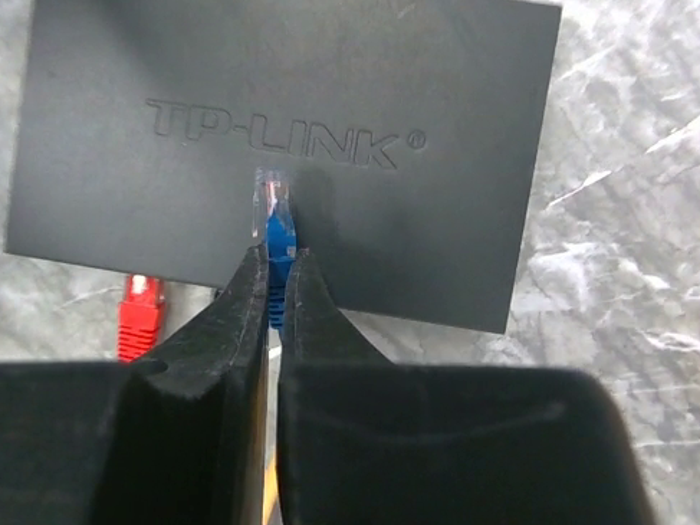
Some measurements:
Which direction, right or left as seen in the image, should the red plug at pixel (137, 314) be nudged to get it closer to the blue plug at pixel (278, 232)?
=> Right
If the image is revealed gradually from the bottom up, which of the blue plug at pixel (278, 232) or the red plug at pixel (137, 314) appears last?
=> The blue plug
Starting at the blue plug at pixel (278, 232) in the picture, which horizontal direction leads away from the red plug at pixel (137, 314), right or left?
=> Right
